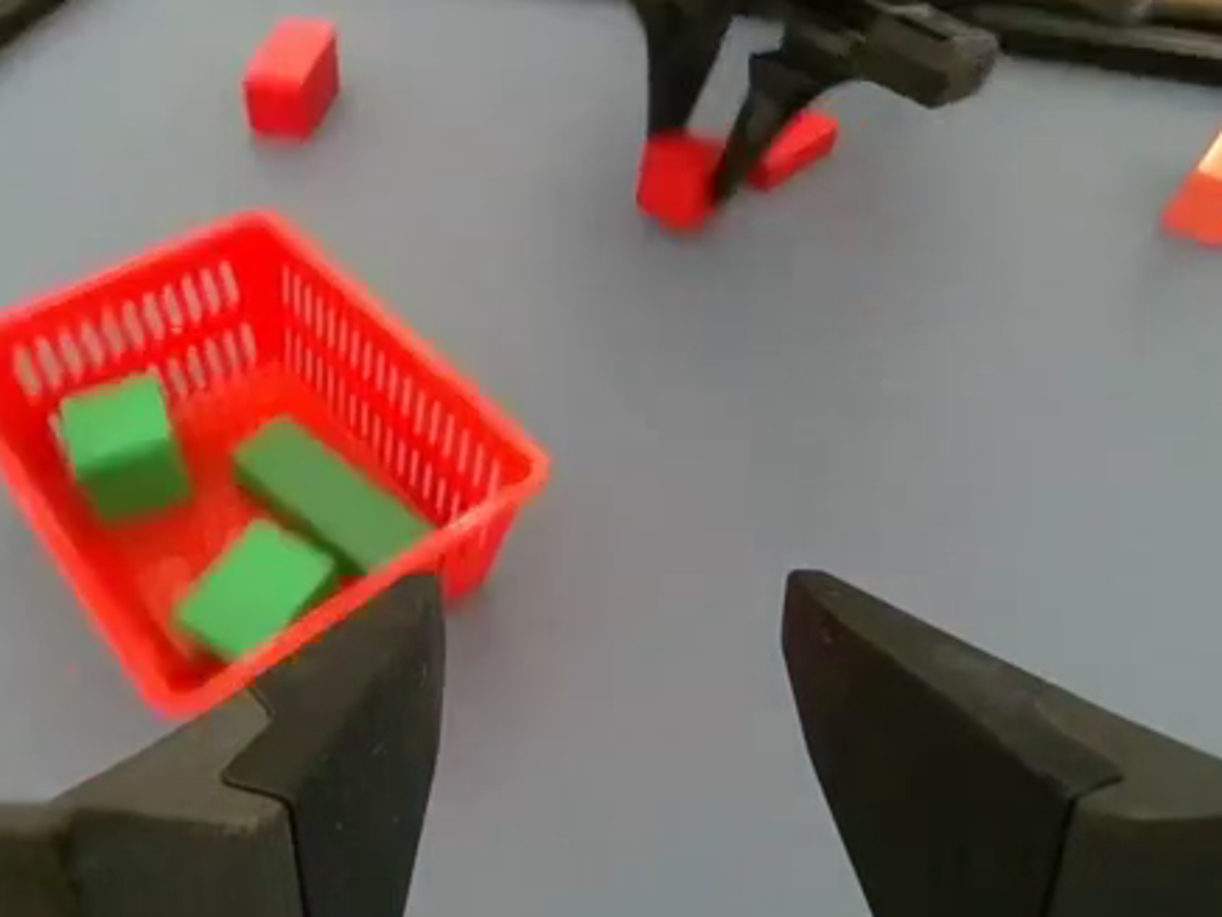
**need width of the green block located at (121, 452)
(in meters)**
Best guess: 0.031 m.

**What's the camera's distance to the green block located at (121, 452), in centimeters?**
27.2 cm, roughly.

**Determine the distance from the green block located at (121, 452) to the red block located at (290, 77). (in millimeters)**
approx 232 mm

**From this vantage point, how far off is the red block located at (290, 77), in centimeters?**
Roughly 42.1 cm.

